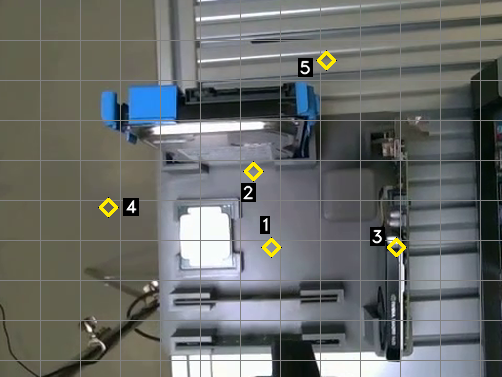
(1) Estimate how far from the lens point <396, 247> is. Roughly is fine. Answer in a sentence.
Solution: The camera's distance to point <396, 247> comes out to 28 cm.
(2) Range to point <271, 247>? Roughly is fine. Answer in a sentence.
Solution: Point <271, 247> sits 36 cm from the camera.
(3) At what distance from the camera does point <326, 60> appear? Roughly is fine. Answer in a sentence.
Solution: Relative to the camera, point <326, 60> sits at a depth of 38 cm.
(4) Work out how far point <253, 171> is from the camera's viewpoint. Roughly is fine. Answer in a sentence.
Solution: From where the picture was taken, point <253, 171> is about 37 cm away.
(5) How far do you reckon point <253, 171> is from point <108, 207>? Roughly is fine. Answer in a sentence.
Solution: Taking depth into account, point <253, 171> and point <108, 207> are 100 cm apart.
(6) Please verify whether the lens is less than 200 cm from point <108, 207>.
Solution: yes
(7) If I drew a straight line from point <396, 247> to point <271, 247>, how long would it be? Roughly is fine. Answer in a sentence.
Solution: The actual distance between point <396, 247> and point <271, 247> is close to 12 cm.
